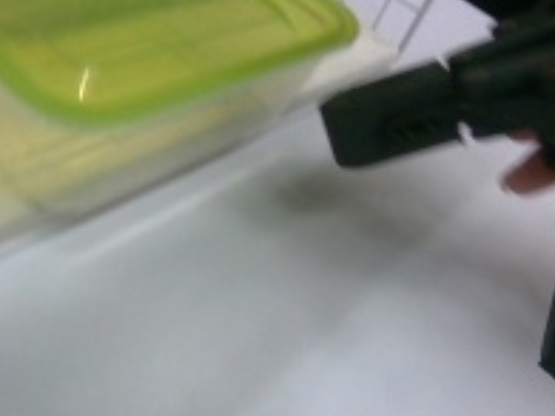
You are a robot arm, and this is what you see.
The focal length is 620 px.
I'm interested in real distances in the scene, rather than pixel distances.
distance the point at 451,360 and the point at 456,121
8.8 cm.

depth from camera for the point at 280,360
20.1 cm.

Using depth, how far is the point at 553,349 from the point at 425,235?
18.5 cm.

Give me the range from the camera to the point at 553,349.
9.6 cm.

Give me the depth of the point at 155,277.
20.4 cm.

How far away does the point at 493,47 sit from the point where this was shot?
20.7 cm.

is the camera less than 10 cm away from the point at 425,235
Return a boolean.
False

